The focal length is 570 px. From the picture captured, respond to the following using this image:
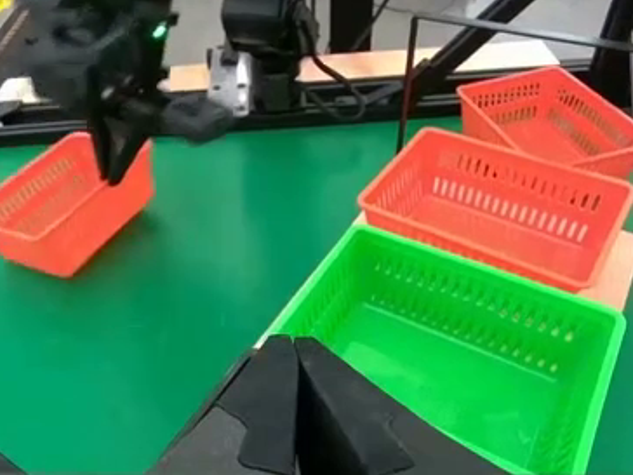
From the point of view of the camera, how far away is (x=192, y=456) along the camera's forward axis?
0.198 feet

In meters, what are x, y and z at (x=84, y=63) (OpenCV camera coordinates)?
(-0.142, -0.107, 0.336)

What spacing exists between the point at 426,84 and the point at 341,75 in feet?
0.34

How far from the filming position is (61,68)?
0.34 metres

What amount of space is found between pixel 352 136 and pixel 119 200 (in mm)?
266

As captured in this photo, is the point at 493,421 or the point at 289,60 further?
the point at 289,60

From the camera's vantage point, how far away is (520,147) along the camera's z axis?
611 millimetres

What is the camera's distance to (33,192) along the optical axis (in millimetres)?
530

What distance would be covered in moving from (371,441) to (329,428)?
11 millimetres

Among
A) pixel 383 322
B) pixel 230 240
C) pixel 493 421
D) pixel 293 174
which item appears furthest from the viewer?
pixel 293 174

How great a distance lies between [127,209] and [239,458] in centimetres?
50.1

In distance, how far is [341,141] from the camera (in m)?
0.63

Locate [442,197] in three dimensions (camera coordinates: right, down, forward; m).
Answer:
(0.100, -0.032, 0.477)

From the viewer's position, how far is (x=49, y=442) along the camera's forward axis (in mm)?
360

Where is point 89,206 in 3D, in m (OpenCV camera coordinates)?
(-0.201, -0.028, 0.482)

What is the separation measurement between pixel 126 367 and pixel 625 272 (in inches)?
14.37

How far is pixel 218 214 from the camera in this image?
542 mm

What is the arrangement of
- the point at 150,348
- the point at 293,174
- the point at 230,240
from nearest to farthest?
the point at 150,348 < the point at 230,240 < the point at 293,174

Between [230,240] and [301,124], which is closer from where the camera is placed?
[230,240]

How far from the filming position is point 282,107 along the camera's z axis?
0.66 m

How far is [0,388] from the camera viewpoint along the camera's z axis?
0.39m

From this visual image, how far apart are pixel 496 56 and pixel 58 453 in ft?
2.25

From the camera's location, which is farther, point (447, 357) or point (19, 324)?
point (19, 324)
